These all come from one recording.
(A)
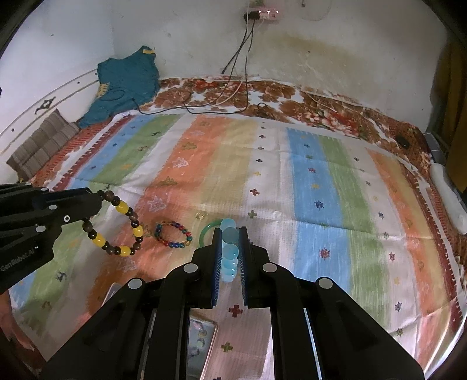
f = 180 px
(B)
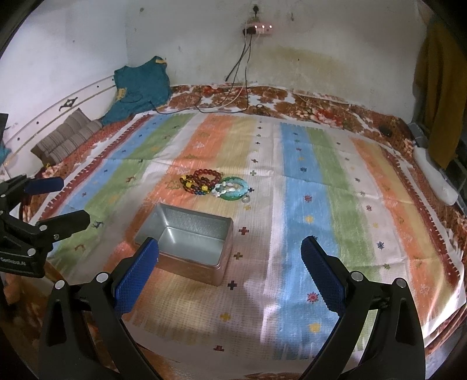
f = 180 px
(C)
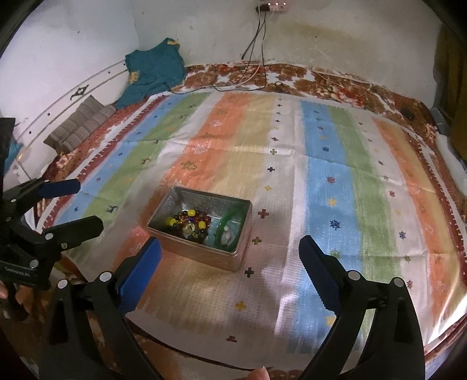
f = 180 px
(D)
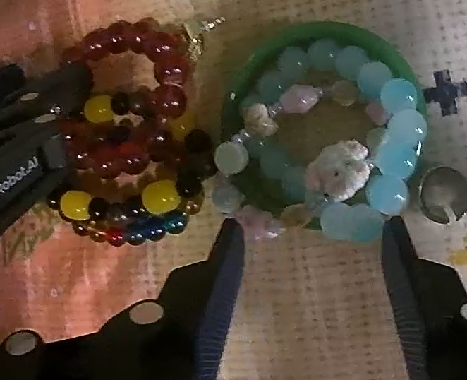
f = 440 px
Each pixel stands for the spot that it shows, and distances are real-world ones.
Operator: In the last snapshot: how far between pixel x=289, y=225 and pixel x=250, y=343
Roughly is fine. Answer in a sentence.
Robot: The direct distance between pixel x=289, y=225 and pixel x=250, y=343 works out to 5cm.
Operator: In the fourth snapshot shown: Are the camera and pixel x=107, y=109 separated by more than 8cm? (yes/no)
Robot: Yes
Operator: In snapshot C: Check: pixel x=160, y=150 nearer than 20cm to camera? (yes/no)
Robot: No
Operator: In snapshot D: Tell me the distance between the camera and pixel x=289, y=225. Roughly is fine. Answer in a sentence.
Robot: Pixel x=289, y=225 lies at roughly 14cm from the camera.
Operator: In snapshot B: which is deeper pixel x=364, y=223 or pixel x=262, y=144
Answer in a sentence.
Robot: Of pixel x=364, y=223 and pixel x=262, y=144, the more distant from the viewpoint is pixel x=262, y=144.
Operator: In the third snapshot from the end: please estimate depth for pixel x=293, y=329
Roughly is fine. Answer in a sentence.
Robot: The picture puts pixel x=293, y=329 at a depth of 19cm.
